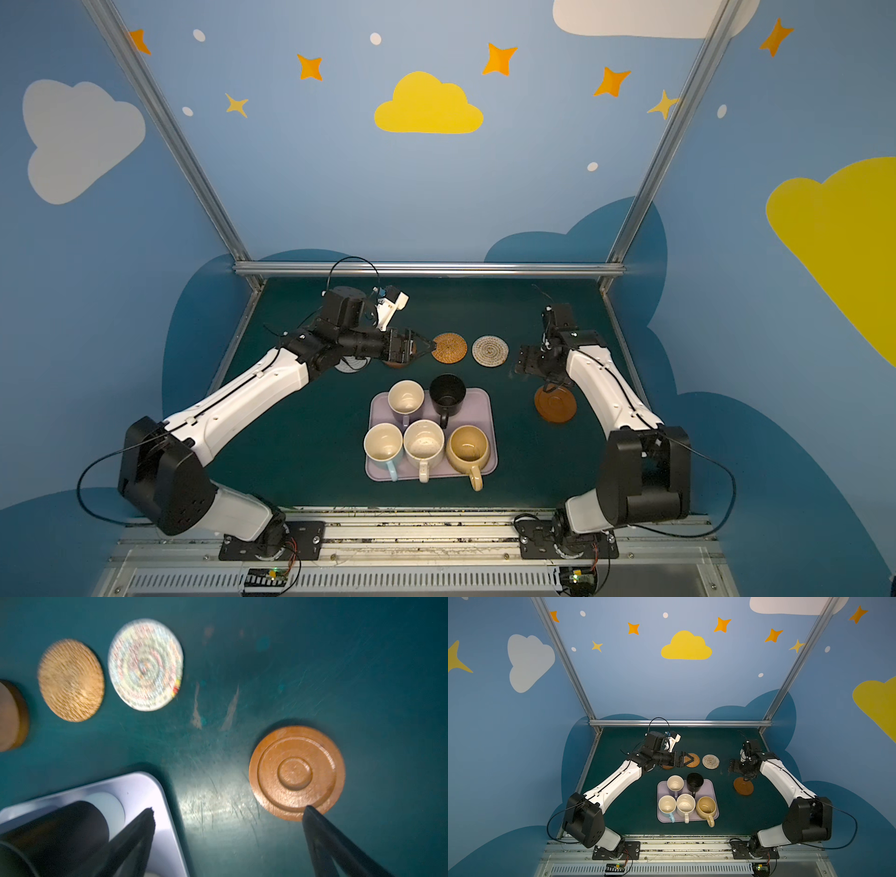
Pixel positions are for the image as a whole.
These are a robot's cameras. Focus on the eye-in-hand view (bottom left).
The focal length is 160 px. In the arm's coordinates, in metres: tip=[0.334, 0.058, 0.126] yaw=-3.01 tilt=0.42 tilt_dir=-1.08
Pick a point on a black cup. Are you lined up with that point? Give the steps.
Black cup: at (53, 829)
Going straight down, the gripper lands at: (236, 760)
Offset right in the image ≈ -0.175 m
Offset up in the image ≈ -0.049 m
Image right, in the arm's axes = (cos(yaw), sin(yaw)) = (cos(-3.01), sin(-3.01)) = (-0.991, -0.131)
Image up, in the arm's axes = (-sin(yaw), cos(yaw)) = (0.131, -0.991)
Move = offset right × image right + offset up × image up = -0.175 × (-0.991, -0.131) + (-0.049) × (0.131, -0.991) = (0.167, 0.071) m
Goal = tip + move = (0.334, 0.058) + (0.167, 0.071) = (0.501, 0.129) m
Distance to move = √(0.167² + 0.071²) = 0.181 m
Lined up (within 0.02 m)? 0.181 ≥ 0.02, so no
